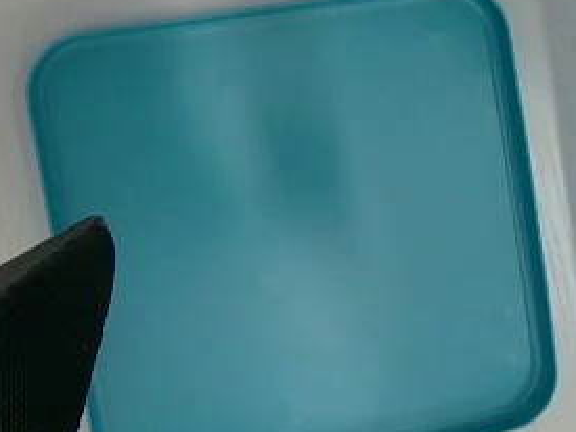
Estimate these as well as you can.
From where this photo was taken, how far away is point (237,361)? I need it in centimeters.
33.3 cm.

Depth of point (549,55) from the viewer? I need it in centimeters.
33.2 cm.

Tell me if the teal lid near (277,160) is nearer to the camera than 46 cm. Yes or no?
Yes.

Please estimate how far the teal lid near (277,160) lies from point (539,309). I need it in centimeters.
12.8 cm.

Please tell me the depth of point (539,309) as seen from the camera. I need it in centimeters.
34.5 cm.

